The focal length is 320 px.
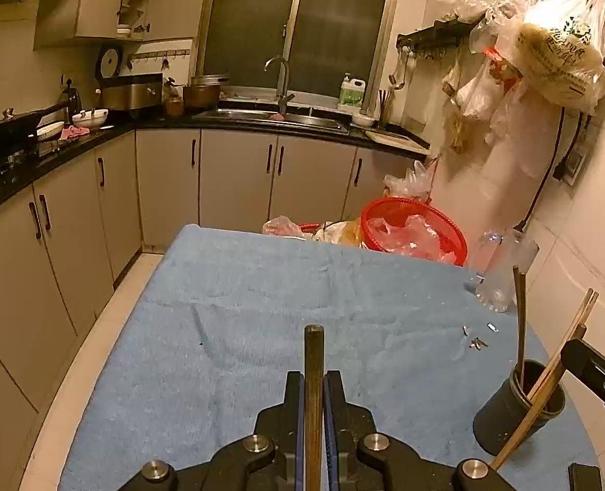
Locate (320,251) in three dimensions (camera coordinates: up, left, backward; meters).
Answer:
(-0.011, -0.034, -0.601)

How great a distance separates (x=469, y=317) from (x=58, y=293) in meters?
1.261

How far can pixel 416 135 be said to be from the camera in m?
1.583

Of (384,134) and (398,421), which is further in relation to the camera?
(384,134)

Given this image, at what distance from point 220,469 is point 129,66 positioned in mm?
2286

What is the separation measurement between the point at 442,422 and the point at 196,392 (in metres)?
0.288

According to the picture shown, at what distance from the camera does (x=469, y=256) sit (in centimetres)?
96.9

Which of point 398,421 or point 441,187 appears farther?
point 441,187

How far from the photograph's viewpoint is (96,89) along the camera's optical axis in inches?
55.40

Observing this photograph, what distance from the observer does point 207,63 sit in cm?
176.9

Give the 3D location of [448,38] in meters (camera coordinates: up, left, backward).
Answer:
(0.948, -0.619, -1.098)

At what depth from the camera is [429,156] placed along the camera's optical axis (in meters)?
1.385

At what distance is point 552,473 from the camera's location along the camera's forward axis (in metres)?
0.236

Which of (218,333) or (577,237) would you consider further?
(577,237)

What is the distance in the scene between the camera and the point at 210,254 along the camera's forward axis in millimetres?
535

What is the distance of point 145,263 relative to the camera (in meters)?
1.648

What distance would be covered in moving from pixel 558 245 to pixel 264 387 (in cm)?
70.2

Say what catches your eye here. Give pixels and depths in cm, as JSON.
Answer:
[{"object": "dark wooden chopstick", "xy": [314, 410], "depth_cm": 10.1}, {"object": "blue towel", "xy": [255, 305], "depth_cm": 44.4}]
